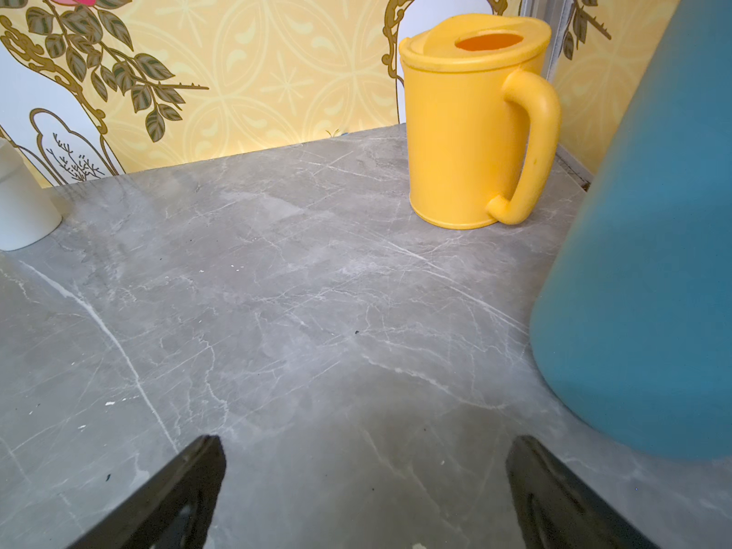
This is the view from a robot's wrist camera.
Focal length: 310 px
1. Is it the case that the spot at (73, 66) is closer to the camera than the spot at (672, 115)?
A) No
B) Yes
A) No
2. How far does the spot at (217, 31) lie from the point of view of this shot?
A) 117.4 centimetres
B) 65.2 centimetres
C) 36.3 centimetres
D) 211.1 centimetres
C) 36.3 centimetres
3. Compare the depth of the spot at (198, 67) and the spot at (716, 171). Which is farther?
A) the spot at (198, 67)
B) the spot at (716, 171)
A) the spot at (198, 67)
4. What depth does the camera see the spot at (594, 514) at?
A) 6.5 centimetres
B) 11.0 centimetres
A) 6.5 centimetres
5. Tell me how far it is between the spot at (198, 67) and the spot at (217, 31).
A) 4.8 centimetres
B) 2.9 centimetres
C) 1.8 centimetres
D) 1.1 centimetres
A) 4.8 centimetres
